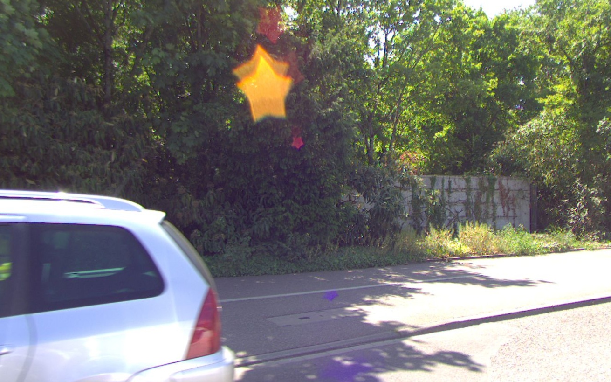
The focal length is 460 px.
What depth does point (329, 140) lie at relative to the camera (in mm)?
10790

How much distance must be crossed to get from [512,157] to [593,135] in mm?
3602

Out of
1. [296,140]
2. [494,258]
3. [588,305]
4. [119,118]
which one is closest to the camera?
[588,305]

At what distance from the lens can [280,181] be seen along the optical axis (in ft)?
35.5

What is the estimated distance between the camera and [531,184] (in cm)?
2044

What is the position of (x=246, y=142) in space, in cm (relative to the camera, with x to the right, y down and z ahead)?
(-138, -110, 1087)

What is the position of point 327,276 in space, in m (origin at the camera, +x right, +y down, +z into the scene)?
(0.39, 1.45, 8.07)

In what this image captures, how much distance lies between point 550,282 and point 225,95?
6819mm

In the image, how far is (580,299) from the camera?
7.01 m

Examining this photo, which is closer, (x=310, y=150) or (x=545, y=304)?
(x=545, y=304)

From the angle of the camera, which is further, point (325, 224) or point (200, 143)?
point (200, 143)

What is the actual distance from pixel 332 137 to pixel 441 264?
365 centimetres

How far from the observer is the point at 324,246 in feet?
34.0

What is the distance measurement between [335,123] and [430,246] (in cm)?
440

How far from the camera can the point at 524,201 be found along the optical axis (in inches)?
812

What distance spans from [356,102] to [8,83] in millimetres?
6478

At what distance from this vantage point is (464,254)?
11618mm

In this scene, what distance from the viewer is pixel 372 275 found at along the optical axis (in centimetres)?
827

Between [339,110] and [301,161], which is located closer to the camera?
[339,110]

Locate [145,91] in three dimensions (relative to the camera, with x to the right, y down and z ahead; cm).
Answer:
(-351, -209, 1027)

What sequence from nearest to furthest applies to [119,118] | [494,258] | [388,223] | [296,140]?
1. [119,118]
2. [296,140]
3. [494,258]
4. [388,223]

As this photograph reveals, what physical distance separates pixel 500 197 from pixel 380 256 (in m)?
11.9

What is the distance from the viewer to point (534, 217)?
2233 cm
